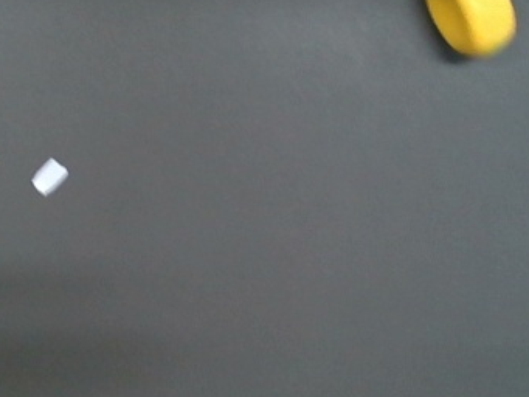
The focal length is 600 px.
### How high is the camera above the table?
521mm

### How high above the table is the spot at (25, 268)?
0mm

